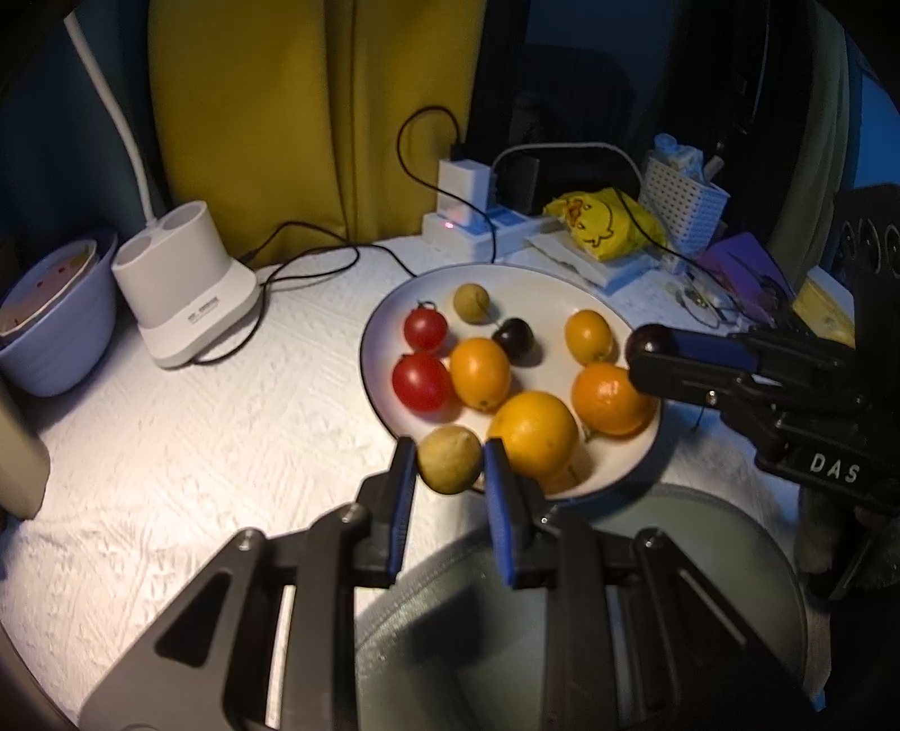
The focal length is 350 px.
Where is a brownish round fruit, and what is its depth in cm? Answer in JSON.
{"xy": [450, 459], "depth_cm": 10.9}
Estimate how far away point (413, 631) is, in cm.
10.9
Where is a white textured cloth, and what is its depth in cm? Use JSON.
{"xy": [197, 428], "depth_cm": 16.0}
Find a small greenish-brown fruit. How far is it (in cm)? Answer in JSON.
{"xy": [471, 302], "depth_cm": 22.2}
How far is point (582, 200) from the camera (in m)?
0.287
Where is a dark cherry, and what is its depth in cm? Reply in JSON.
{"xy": [513, 338], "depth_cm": 19.8}
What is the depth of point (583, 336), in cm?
20.4
